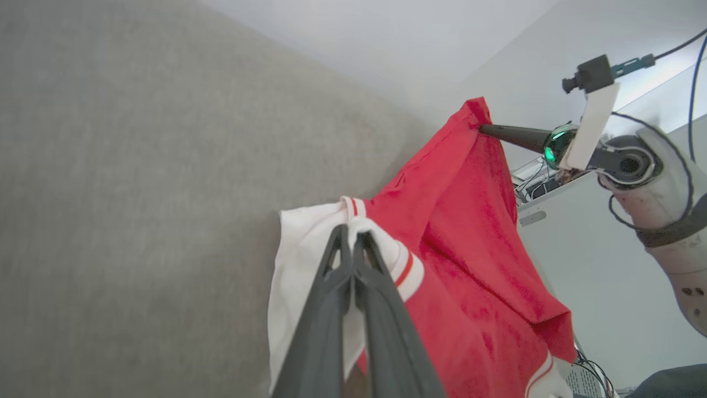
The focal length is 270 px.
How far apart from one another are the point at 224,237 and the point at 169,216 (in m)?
0.03

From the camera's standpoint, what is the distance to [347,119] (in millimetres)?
272

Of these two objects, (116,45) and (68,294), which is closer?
(68,294)

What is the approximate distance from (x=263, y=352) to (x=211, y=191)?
0.09m

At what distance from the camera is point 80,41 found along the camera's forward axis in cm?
15.1

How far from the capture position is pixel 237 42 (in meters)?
0.23

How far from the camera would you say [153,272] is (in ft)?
0.39

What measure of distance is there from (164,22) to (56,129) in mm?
121

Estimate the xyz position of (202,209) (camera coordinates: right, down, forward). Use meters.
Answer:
(-0.080, 0.012, 0.145)

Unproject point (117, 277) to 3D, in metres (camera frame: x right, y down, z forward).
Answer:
(-0.100, 0.038, 0.111)

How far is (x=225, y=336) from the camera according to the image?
0.409 ft

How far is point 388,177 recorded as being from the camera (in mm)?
262

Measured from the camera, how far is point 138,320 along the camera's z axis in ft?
0.36

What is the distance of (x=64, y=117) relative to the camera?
12.7 centimetres

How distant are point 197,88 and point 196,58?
0.102ft

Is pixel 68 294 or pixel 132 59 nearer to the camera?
pixel 68 294

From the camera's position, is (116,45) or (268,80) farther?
(268,80)
